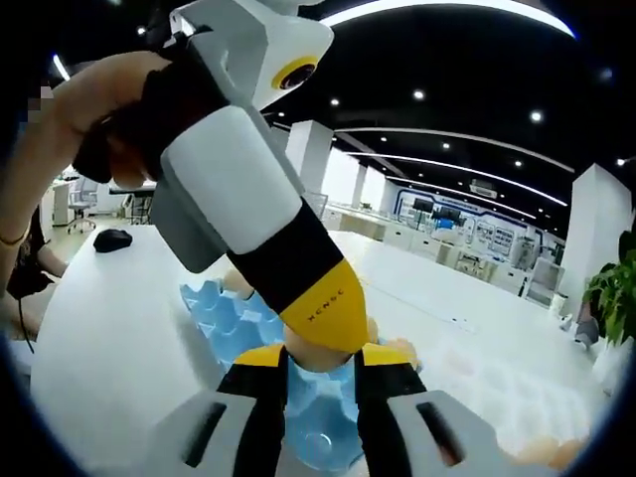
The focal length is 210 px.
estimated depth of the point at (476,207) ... 526 cm.
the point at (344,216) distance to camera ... 337 cm.
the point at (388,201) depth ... 613 cm.
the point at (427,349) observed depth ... 24 cm.
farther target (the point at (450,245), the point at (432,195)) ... The point at (432,195).
